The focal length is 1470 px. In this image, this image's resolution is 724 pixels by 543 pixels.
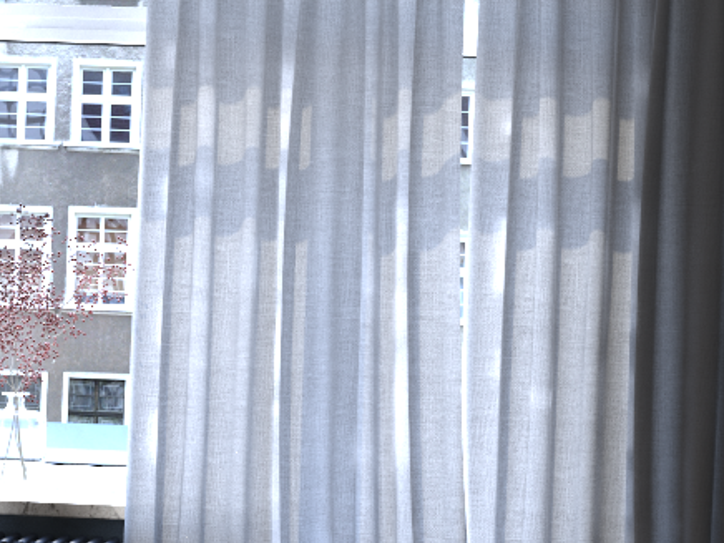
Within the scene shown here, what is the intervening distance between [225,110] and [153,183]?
27 cm

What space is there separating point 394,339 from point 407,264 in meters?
0.20

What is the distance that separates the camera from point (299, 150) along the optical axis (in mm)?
3887

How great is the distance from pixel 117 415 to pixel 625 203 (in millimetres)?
1602

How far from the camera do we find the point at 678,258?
154 inches

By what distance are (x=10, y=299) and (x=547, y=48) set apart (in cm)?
159

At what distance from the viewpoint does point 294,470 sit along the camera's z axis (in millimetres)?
3863

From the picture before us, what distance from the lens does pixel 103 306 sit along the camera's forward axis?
4.33 m

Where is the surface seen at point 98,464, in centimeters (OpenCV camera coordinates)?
(-77, 57, 432)

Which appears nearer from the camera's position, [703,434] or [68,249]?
[703,434]

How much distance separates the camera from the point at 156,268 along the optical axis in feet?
12.9

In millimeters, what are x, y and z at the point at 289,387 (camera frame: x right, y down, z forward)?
(-190, 306, 3870)

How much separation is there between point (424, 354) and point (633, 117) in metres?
0.83

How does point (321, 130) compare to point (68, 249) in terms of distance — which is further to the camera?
point (68, 249)

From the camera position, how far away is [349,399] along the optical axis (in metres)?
3.85

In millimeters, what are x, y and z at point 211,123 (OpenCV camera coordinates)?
(-402, -395, 3944)

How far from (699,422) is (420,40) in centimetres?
124

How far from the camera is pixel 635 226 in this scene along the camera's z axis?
3909 millimetres

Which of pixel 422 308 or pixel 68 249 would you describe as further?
pixel 68 249

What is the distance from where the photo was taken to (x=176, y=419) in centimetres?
388

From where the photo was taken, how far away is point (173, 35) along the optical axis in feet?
13.0
